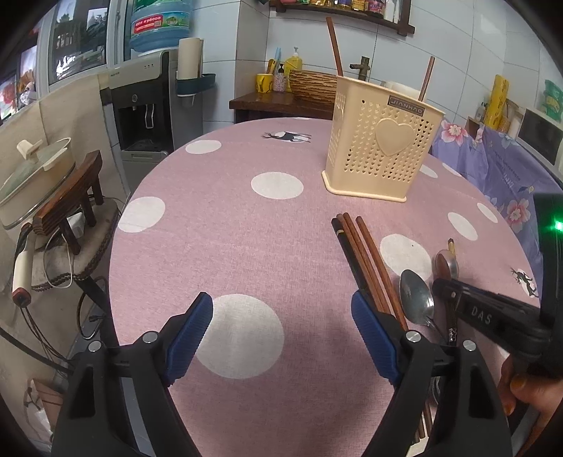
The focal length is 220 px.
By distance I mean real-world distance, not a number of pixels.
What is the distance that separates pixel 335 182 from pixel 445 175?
0.39 m

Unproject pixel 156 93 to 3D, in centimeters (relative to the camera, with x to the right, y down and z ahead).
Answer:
(-45.2, -51.1, 54.8)

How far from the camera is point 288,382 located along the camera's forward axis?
4.90 inches

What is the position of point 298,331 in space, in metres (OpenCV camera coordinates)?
(0.012, 0.073, 0.154)

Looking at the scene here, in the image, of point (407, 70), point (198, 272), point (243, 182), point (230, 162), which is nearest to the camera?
point (198, 272)

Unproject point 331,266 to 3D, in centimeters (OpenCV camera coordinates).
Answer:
(4.7, 2.9, 20.0)

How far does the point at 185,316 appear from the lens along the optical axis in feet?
0.28

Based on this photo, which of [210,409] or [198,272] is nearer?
[210,409]

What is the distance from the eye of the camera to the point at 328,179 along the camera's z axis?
0.30 meters

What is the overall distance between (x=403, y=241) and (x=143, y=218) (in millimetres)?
319

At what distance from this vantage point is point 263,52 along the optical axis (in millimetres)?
858

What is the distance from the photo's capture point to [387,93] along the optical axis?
0.18m

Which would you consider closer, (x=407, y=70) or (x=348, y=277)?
(x=348, y=277)

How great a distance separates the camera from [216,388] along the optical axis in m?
0.12

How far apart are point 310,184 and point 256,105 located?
2.121ft

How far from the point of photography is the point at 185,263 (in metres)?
0.19

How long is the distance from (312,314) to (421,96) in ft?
1.09

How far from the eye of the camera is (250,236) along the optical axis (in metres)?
0.22

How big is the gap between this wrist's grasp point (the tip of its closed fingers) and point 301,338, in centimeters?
4.9

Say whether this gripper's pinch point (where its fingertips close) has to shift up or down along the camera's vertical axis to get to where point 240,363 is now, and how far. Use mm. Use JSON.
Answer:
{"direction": "down", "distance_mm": 56}

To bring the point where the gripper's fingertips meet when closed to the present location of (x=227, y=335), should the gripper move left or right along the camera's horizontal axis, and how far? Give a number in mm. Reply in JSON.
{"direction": "left", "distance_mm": 41}

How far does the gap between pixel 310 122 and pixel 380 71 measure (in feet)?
2.67

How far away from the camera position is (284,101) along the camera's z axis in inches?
30.14

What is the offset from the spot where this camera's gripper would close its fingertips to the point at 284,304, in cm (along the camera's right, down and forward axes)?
(0.2, 2.1, 3.9)

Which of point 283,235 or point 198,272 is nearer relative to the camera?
point 198,272

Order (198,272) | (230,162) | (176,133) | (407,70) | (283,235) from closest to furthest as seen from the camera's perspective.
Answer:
(198,272)
(283,235)
(230,162)
(176,133)
(407,70)

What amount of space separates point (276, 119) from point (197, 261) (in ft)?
1.61
